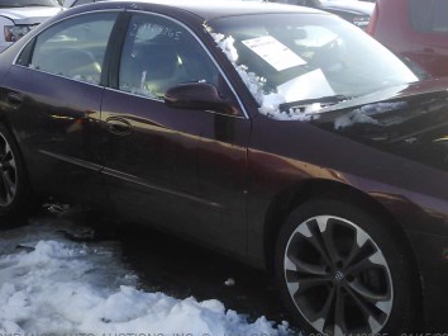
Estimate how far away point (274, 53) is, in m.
3.551
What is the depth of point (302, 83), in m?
3.434
